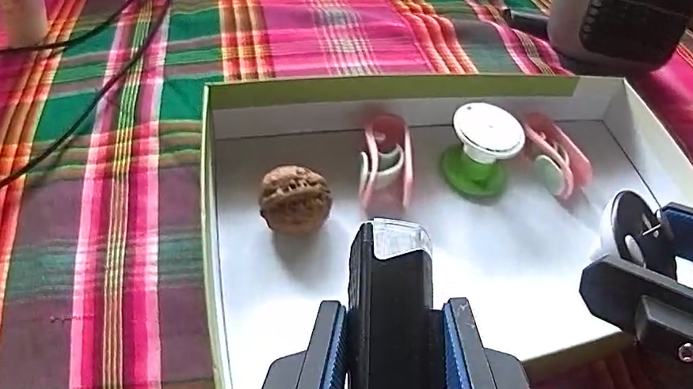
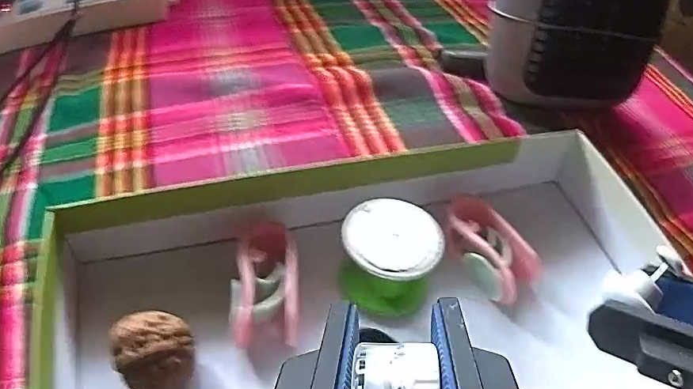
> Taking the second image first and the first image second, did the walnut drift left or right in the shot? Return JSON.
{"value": "right"}
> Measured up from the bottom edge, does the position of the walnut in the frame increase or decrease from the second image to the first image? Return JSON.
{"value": "increase"}
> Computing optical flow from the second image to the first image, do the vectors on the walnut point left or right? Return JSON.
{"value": "right"}
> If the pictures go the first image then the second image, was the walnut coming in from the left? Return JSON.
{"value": "no"}
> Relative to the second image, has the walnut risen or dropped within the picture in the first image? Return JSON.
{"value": "risen"}
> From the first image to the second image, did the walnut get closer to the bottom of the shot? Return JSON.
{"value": "yes"}
